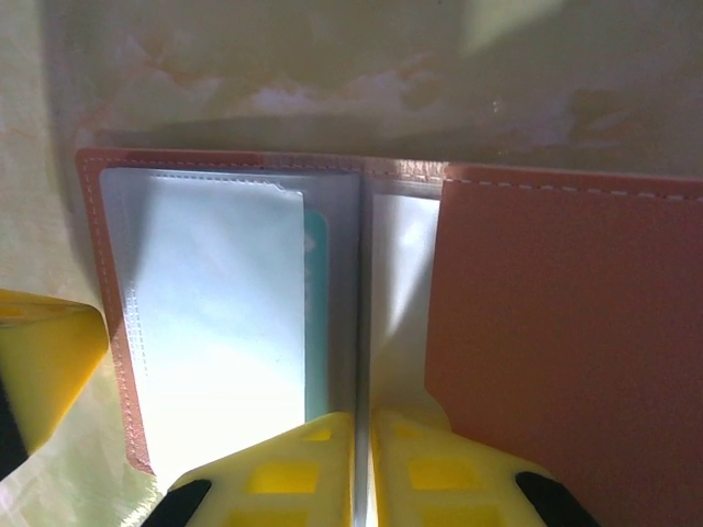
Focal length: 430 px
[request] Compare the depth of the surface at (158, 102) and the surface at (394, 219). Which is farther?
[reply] The surface at (158, 102), by depth.
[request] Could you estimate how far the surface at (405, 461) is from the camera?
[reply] Its depth is about 69 millimetres.
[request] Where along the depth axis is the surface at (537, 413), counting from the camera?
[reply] It's roughly 69 millimetres from the lens.
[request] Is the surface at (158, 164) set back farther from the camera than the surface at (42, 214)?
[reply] nope
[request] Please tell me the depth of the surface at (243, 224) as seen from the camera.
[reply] 81 millimetres, roughly.
